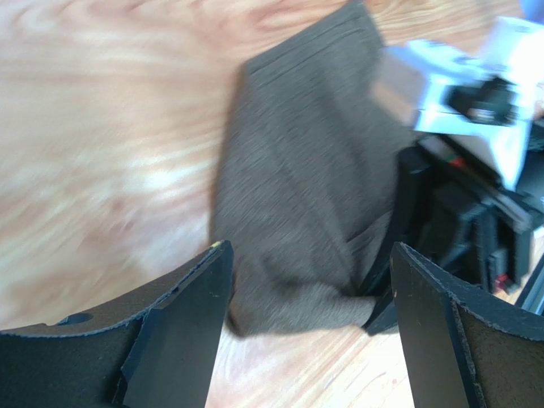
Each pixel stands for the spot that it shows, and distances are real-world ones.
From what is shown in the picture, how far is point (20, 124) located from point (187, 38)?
0.339 feet

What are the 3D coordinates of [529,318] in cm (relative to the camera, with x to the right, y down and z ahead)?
(5.5, 2.4, 7.2)

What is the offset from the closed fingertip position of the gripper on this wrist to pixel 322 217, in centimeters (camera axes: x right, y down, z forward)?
(2.1, -1.1, 11.2)

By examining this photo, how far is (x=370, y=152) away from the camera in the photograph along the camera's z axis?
30.0 cm

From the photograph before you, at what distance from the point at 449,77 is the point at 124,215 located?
162mm

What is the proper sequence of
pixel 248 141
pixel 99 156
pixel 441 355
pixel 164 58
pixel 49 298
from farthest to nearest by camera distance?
pixel 248 141 → pixel 164 58 → pixel 99 156 → pixel 49 298 → pixel 441 355

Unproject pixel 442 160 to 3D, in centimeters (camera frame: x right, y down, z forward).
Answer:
(8.9, -2.3, 18.3)

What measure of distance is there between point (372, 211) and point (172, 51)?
0.591 feet

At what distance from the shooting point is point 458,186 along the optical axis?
172 millimetres

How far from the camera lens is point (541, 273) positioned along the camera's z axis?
0.45 m

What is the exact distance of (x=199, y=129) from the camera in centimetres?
22.4

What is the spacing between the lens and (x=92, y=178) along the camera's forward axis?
0.622 ft

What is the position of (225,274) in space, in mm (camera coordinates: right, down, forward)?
(-17, 27, 142)

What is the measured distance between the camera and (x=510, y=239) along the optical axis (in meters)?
0.18

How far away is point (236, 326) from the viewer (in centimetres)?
21.5

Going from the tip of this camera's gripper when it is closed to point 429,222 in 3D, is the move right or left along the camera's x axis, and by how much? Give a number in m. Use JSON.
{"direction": "right", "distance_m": 0.070}

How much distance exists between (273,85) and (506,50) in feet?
0.50

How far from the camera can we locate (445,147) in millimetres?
188

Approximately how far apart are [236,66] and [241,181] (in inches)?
3.02

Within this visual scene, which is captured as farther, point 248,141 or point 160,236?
point 248,141

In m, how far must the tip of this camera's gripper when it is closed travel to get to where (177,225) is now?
0.09

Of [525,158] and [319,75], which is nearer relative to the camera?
[525,158]

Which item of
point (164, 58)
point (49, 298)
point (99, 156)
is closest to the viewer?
point (49, 298)

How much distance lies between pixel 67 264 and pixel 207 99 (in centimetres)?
11.8

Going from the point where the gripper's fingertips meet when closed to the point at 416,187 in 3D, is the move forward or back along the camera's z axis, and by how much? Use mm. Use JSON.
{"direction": "forward", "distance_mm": 47}

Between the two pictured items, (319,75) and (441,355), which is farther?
(319,75)

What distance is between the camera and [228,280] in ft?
0.47
